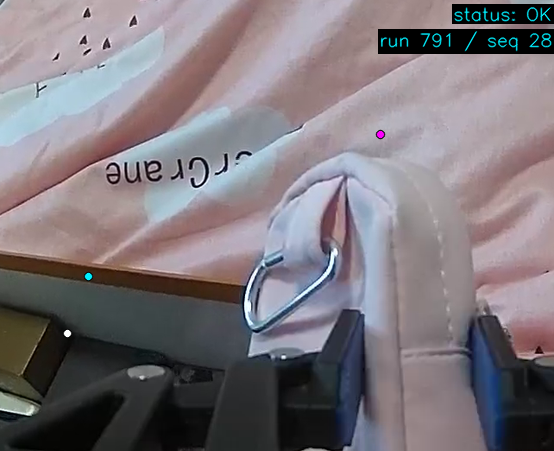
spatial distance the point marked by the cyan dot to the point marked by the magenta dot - 20 cm.
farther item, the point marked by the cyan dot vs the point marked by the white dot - The point marked by the white dot.
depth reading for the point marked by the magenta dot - 41 cm.
